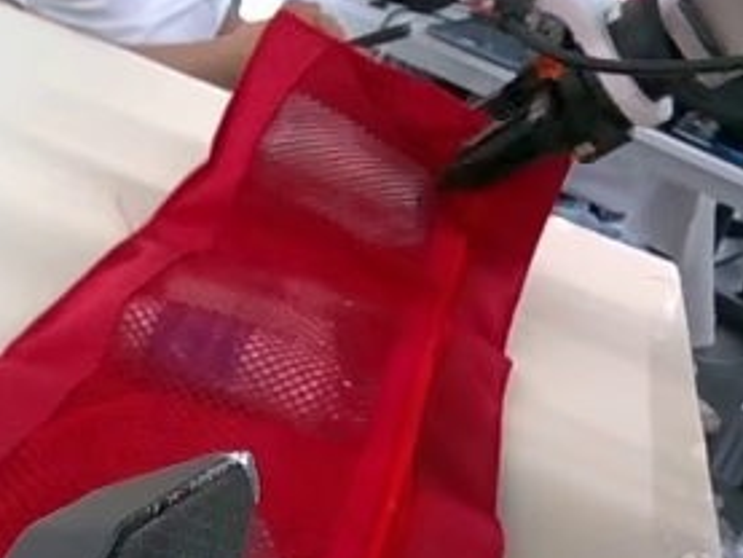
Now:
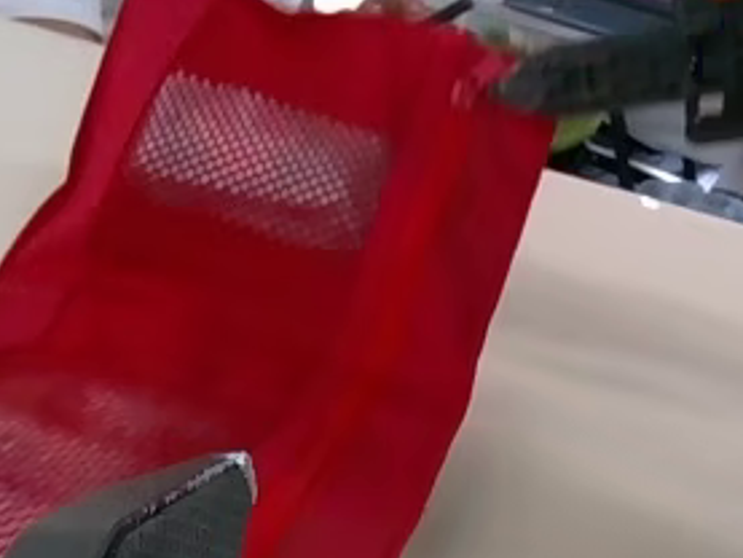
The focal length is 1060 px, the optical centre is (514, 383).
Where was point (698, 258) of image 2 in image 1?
[576, 266]
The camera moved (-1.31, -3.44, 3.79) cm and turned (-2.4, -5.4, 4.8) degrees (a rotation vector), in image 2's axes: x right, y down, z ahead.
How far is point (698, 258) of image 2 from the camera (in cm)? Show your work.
Match in image 1: (576, 266)
Lens distortion: small
Corrected for the turn = (576, 266) rotated by (2.4, 5.4, -4.8) degrees = (666, 210)
Shift in y = 210 − 258 = -48 px
Pixels from centre = 210 − 383 = -173 px
Depth = (focal length × move down − pixels from centre × move ahead) / shift = (1060 × (-3.44) − (-173) × 3.79) / (-48) = (-3646.4 − (-655.67)) / (-48) = -2990.73 / (-48) = 62.3 cm
